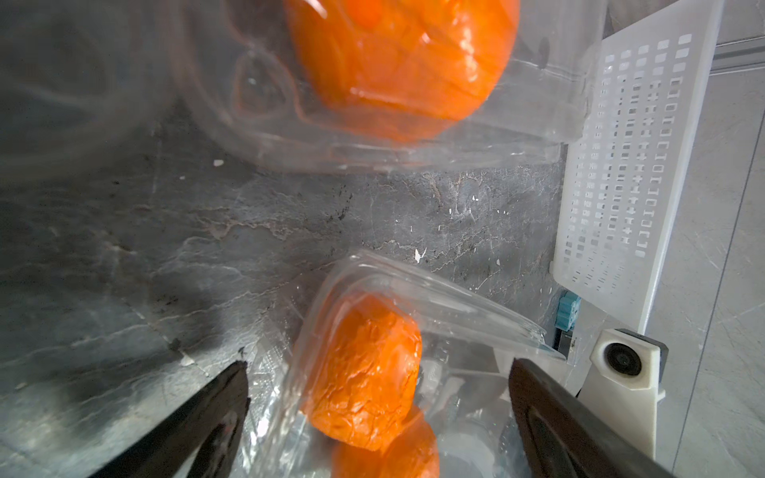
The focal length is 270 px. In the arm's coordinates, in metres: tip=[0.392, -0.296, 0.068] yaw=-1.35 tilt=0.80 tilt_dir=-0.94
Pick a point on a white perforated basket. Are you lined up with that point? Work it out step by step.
White perforated basket: pixel (628, 160)
Going straight down, the gripper lands at: (311, 325)
Error right in the picture ~ 0.326 m
Error up in the picture ~ 0.082 m
Picture right, in the arm's axes = (cos(yaw), sin(yaw)) = (cos(-1.35), sin(-1.35)) = (0.219, -0.976)
Picture up, in the arm's axes = (-sin(yaw), cos(yaw)) = (0.976, 0.219)
Move = error right * picture right + error up * picture up = 0.326 * (0.219, -0.976) + 0.082 * (0.976, 0.219) = (0.151, -0.300) m
Target = tip + move = (0.392, -0.296) + (0.151, -0.300) = (0.543, -0.596) m
Distance to move = sqrt(0.151**2 + (-0.300)**2) = 0.336 m
Lined up (within 0.02 m)? 0.336 >= 0.02, so no
